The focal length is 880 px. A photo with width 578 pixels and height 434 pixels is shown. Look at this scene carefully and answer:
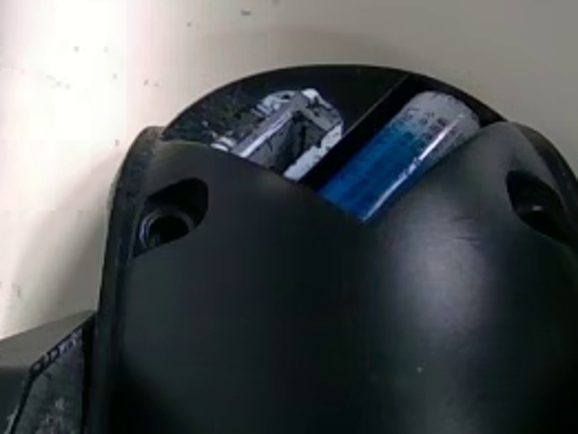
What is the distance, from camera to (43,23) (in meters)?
0.148

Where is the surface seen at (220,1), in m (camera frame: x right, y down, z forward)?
(-0.012, -0.037, 0.152)

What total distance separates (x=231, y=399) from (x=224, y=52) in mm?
78

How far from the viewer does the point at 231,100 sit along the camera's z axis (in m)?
0.112

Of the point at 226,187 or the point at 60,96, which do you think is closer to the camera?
the point at 226,187

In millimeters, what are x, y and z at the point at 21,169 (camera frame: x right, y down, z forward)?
(-40, -7, 130)

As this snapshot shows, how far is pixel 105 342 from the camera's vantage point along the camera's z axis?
0.289ft

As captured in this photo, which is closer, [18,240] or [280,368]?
[280,368]

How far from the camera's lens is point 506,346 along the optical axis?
0.284ft

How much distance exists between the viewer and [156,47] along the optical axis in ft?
0.477

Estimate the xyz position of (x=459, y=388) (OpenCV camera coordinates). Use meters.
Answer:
(0.016, 0.017, 0.083)

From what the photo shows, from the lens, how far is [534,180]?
102mm

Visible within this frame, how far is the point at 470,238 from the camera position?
0.094 metres

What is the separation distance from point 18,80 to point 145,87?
0.021 m

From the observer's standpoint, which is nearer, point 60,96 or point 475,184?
point 475,184

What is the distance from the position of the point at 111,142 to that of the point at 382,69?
1.73 inches

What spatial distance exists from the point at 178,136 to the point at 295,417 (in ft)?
0.139

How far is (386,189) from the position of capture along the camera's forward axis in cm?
9.7

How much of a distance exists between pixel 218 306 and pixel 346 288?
0.013m

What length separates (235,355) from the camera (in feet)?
0.277

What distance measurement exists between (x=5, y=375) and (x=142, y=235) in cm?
2.8
